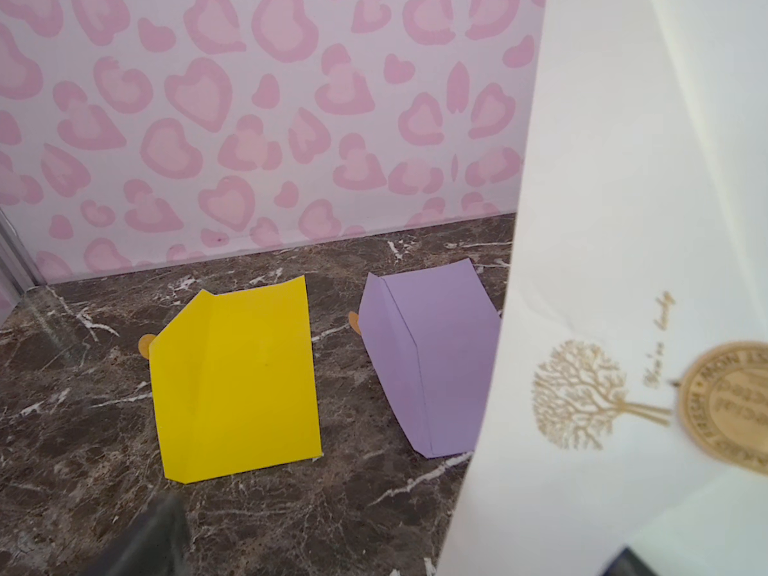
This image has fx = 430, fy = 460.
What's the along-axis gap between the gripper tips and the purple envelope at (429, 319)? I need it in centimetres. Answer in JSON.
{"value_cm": 32.4}

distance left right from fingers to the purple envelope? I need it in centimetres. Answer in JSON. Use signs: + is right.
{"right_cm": 7.1}

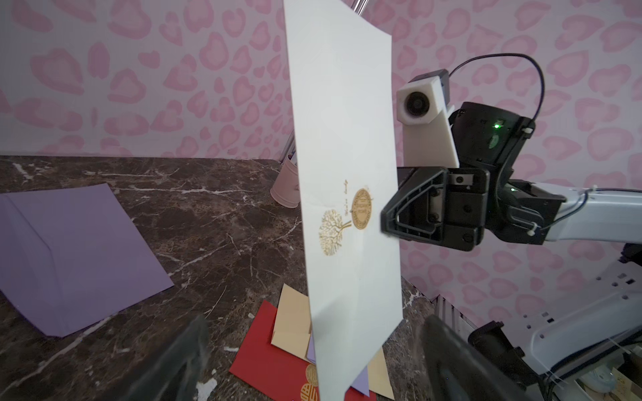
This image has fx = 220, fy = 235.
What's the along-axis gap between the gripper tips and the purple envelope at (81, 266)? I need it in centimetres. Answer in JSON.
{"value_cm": 15.1}

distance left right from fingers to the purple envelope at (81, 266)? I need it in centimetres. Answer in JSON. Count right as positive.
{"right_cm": -28.9}

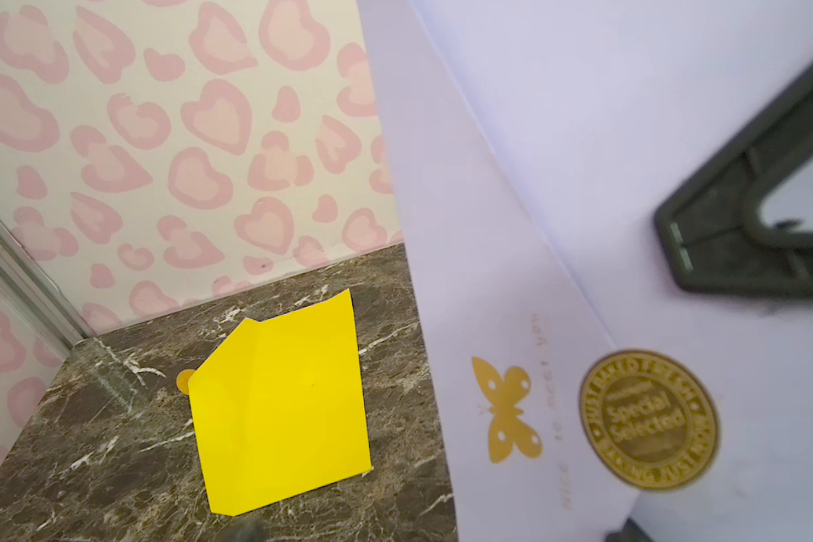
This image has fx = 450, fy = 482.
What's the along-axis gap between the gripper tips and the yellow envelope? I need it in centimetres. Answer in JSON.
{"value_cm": 28.1}

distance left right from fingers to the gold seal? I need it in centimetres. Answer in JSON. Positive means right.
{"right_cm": 3.9}

